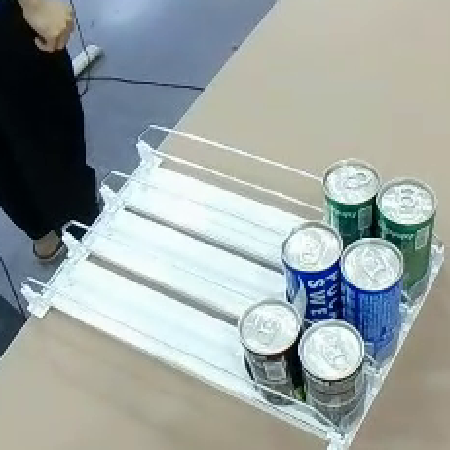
[request] check: width of the blue can located at (373,263) < 3cm?
[reply] No
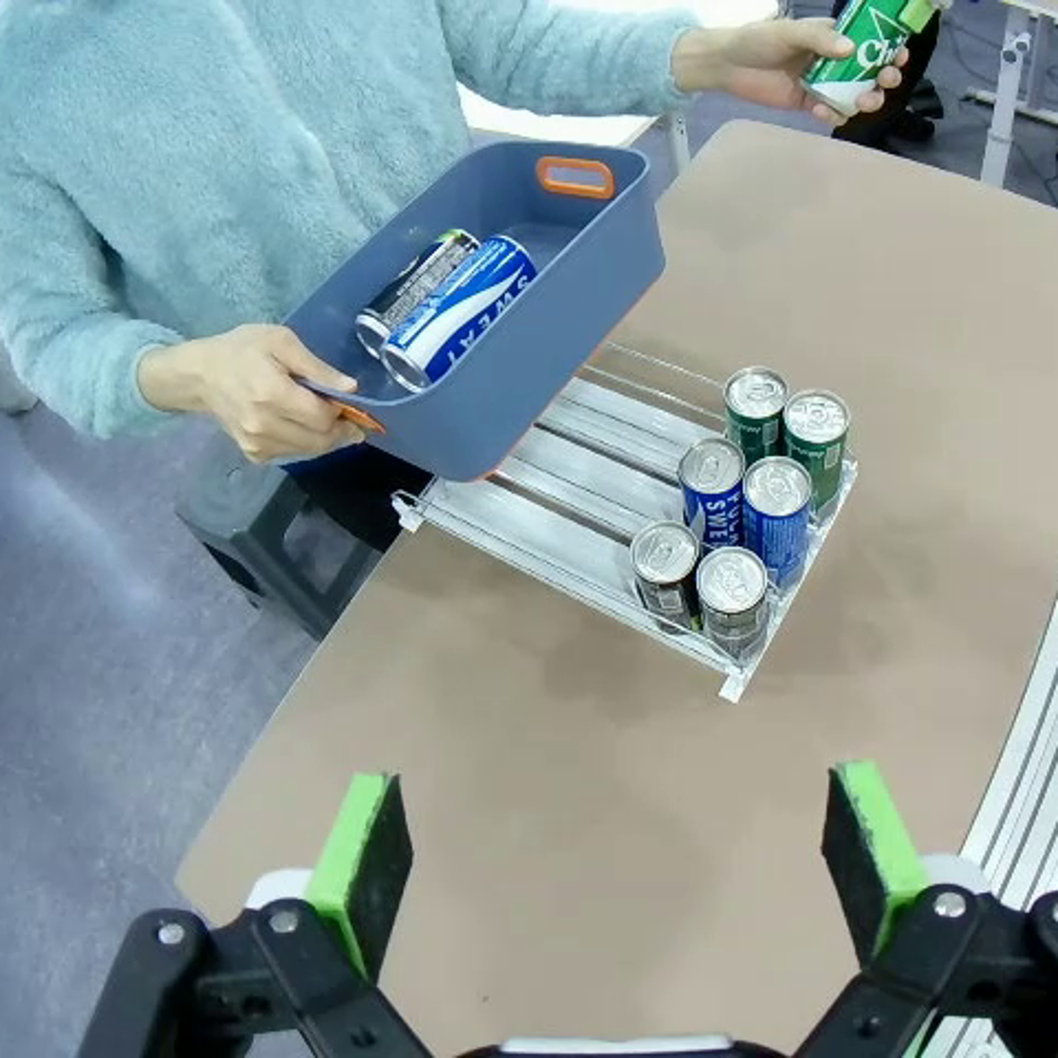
[request] check: width of the dark can located at (662,549) < 3cm?
[reply] No
